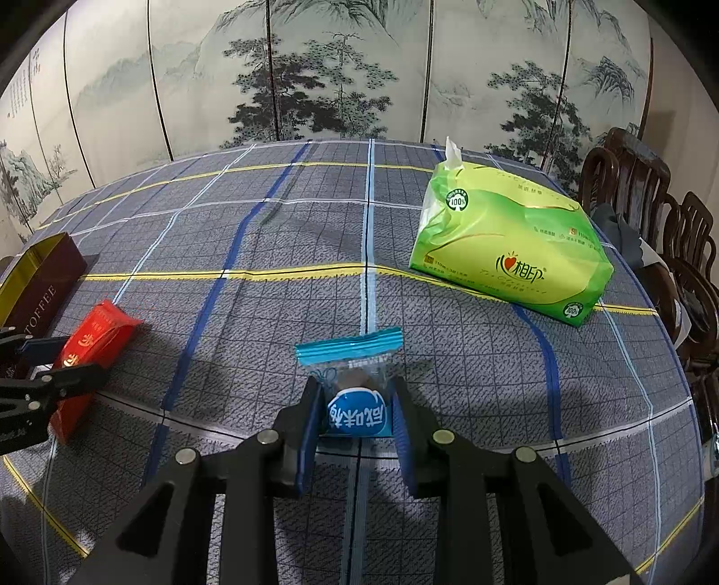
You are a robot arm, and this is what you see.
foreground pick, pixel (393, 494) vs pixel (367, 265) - pixel (393, 494)
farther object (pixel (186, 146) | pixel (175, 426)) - pixel (186, 146)
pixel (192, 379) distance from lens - 5.0in
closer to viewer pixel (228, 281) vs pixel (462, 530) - pixel (462, 530)
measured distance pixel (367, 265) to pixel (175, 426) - 5.9in
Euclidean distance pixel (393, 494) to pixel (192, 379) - 4.5in
